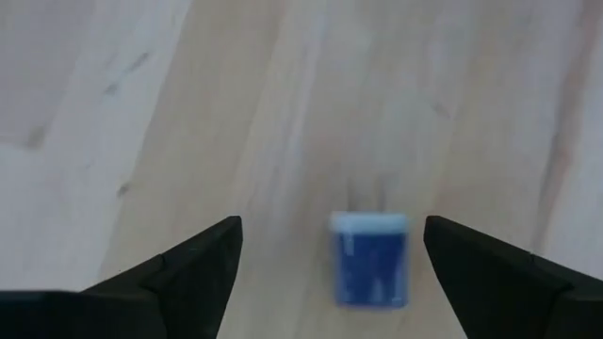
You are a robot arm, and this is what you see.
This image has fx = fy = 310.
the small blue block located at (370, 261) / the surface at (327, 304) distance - 4.0 cm
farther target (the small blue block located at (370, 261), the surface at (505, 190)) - the surface at (505, 190)
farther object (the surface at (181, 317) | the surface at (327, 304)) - the surface at (327, 304)
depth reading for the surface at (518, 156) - 14.0 cm
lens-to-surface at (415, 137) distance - 14.1 cm
